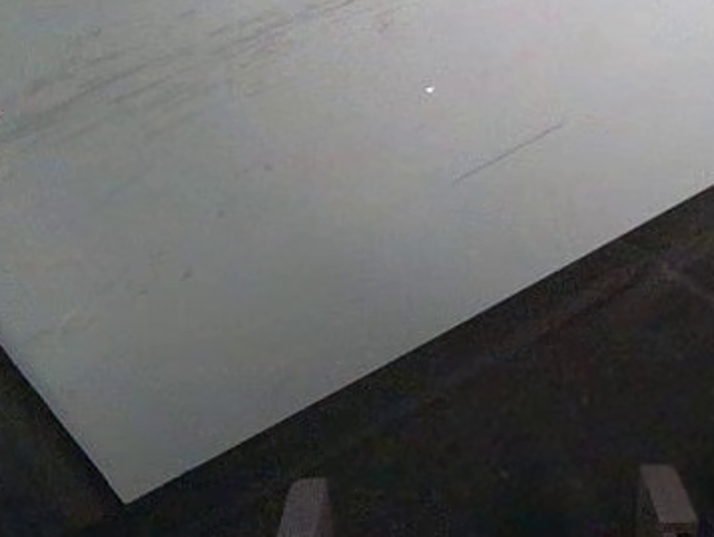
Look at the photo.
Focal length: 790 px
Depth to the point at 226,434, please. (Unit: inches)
30.5 in

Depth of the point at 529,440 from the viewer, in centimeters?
33.9 cm

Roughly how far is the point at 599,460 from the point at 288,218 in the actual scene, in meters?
0.440 m

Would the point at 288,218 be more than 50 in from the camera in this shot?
no

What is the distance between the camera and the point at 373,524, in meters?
0.342 m

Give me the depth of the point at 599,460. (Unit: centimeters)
31.2 cm

